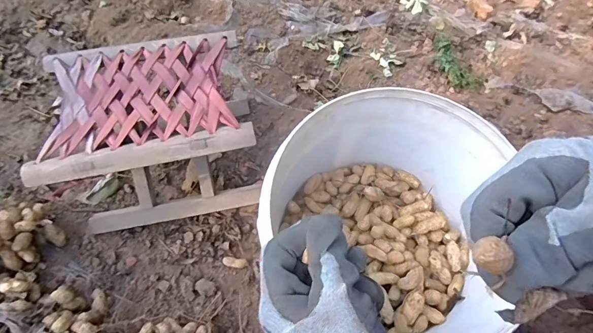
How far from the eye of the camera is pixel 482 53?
0.856 m

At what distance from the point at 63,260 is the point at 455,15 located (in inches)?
38.53

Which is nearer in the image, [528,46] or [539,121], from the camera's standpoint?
[539,121]

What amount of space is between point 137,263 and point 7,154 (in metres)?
0.345

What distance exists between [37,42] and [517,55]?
1.090 metres

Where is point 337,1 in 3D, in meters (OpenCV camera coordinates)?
(0.108, -0.430, 0.959)

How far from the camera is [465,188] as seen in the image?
452mm

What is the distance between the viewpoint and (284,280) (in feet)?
0.749

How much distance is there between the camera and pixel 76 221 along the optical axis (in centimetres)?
58.9

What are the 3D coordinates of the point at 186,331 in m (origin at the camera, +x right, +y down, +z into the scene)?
(-0.134, 0.199, 0.446)

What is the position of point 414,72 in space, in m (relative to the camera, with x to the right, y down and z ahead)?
(0.258, -0.204, 0.804)

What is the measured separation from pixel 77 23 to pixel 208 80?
557 mm

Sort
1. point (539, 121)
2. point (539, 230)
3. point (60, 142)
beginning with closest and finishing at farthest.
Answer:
1. point (539, 230)
2. point (60, 142)
3. point (539, 121)

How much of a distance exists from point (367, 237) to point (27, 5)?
3.181 feet

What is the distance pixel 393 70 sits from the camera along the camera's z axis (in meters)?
0.789

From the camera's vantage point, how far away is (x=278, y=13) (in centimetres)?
88.0

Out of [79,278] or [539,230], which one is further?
[79,278]

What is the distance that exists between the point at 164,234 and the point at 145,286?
0.315ft

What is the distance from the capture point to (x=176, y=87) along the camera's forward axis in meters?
0.491

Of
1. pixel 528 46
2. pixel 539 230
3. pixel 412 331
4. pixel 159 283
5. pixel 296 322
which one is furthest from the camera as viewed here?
pixel 528 46

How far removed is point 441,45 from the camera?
828 mm

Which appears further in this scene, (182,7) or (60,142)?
(182,7)

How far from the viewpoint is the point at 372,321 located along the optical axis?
20.9 cm
